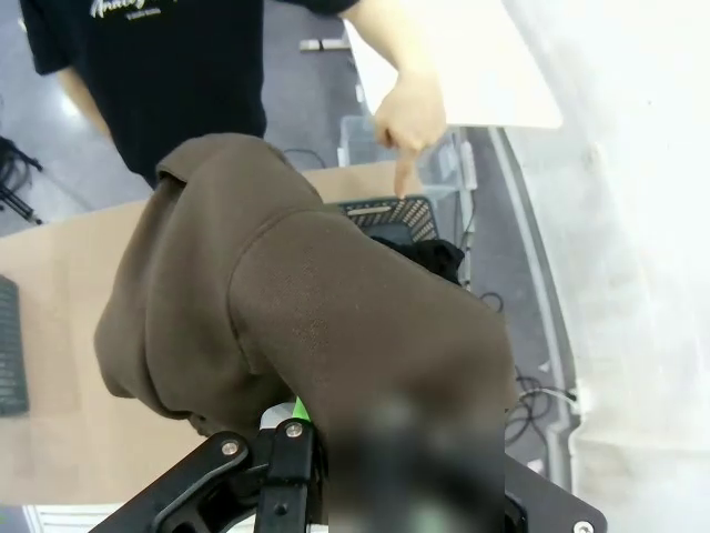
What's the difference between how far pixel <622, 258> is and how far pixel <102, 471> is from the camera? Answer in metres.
~0.756 m.
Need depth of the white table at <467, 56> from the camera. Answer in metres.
~1.016 m.
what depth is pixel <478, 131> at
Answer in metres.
~2.054 m.
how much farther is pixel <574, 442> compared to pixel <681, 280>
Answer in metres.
~0.543 m.
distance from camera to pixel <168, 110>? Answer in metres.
~0.650 m.
